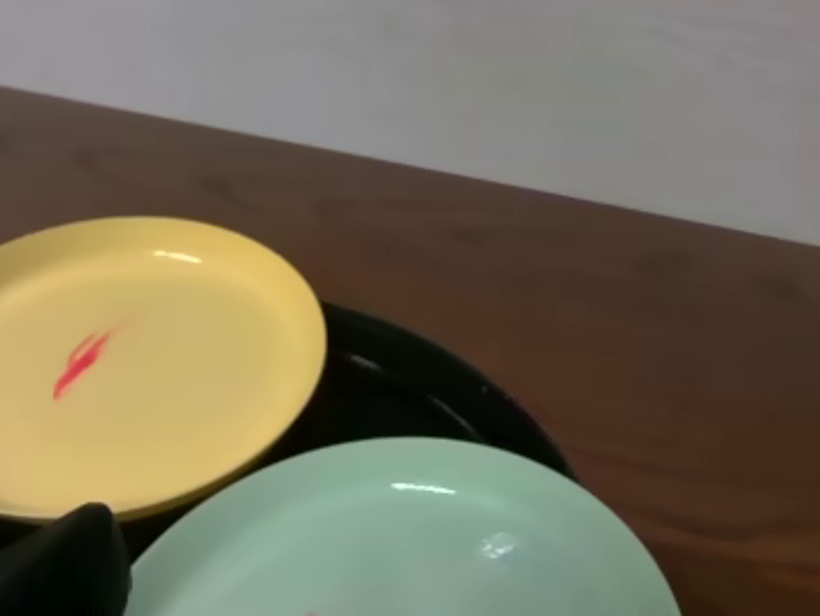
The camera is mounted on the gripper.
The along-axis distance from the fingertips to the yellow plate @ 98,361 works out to 23cm.
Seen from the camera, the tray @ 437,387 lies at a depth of 38cm.
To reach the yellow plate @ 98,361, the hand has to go left.
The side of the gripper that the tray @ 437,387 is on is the left.
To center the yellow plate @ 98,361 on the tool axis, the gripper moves 18cm to the left and 11cm down.
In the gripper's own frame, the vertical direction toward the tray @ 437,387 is down.
